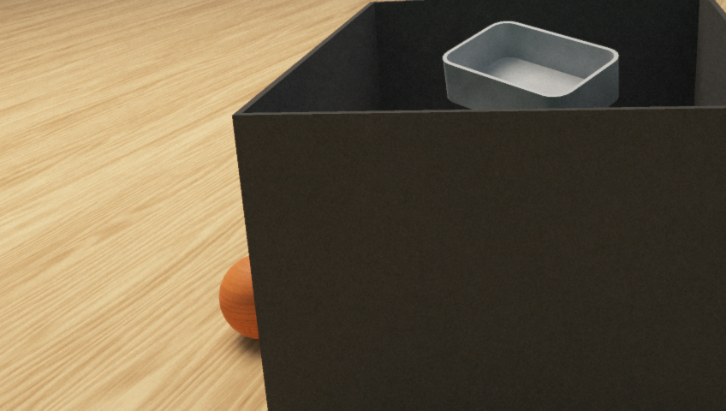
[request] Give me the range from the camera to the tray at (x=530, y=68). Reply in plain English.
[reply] The depth is 30.9 in.
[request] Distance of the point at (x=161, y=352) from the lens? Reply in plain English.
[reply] About 29.3 in from the camera.
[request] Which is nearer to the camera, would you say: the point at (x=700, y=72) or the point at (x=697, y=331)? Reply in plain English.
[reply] The point at (x=697, y=331), by the look of it.
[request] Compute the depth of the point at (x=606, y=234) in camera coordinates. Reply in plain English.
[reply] About 20.4 in.
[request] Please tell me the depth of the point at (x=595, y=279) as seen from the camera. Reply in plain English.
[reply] About 20.8 in.
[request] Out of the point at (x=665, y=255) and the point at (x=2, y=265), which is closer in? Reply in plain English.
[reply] That would be the point at (x=665, y=255).
